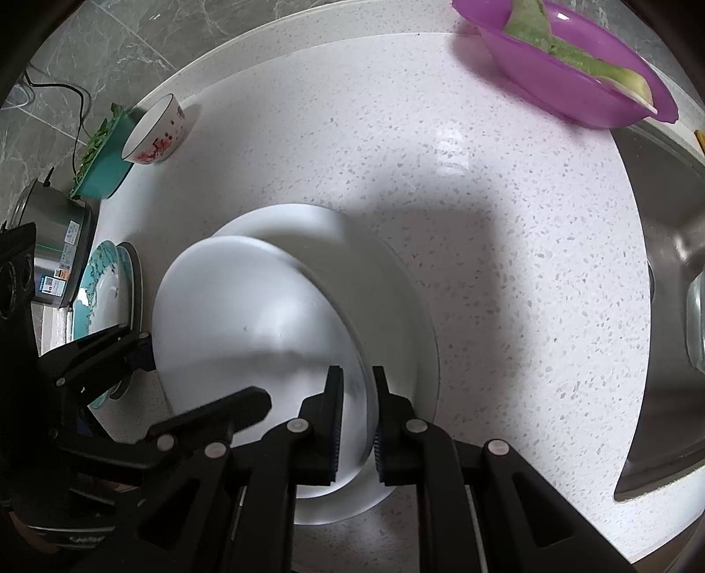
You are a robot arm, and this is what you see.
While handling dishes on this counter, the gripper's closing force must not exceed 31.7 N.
Check whether the distance from the camera to the spot at (217, 514) exceeds 0.02m.

Yes

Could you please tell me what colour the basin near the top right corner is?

The basin near the top right corner is purple.

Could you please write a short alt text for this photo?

A black gripper holds a white dish above another one on a speckled kitchen counter beside a sink.

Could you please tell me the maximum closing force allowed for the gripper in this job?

The gripper's closing force must not exceed 31.7 N.

Between the spot at (203, 216) and the point located at (246, 317), how far is it? (Unit: m)

0.150m

Range to the spot at (517, 334)? (Unit: m)

0.140m

Roughly how far is the small floral bowl located at (156, 132) from the spot at (336, 129) in the actual scene? (Unit: m)

0.247m

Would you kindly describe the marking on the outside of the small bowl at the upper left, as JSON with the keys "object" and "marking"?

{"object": "small bowl", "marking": "red floral pattern"}

